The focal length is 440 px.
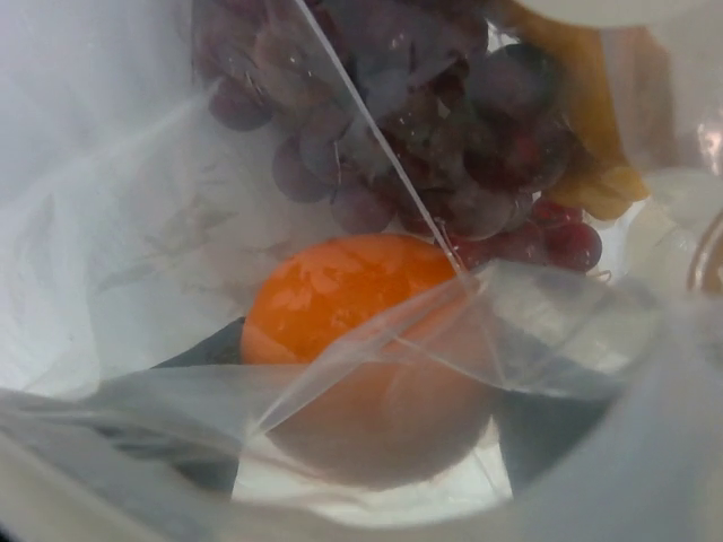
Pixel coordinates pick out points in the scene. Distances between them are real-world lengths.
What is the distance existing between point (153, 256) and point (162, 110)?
4.3 centimetres

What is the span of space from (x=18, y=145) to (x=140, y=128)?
0.100 ft

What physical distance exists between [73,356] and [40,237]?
0.124ft

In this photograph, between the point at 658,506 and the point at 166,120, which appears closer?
the point at 658,506

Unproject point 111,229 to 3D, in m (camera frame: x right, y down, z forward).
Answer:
(-0.076, -0.012, 0.129)

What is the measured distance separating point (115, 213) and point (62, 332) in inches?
1.59

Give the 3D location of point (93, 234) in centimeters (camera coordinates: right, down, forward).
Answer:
(-8.0, -1.1, 12.8)

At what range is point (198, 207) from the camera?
0.439 feet

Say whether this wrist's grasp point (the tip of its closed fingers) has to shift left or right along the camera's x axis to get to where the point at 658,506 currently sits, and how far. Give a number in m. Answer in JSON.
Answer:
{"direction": "right", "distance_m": 0.033}

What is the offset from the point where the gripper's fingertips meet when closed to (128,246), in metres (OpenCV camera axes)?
(-0.073, -0.027, -0.017)

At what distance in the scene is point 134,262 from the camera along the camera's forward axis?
13.4 centimetres

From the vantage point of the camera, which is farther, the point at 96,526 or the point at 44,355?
the point at 44,355

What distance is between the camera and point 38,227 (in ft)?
0.403

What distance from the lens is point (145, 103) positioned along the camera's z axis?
0.405ft

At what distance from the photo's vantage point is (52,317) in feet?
0.429

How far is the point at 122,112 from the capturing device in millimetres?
123

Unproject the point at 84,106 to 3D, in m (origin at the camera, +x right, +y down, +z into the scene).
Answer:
(-0.078, -0.045, 0.120)

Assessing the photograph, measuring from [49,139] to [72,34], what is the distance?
0.028 meters

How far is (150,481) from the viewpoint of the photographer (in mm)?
63

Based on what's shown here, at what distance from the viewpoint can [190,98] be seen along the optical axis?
0.125 m

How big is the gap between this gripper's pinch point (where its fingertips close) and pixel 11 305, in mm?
107

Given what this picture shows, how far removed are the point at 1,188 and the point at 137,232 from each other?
0.113 ft

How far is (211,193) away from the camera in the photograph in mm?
133

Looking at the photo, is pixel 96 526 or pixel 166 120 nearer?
pixel 96 526
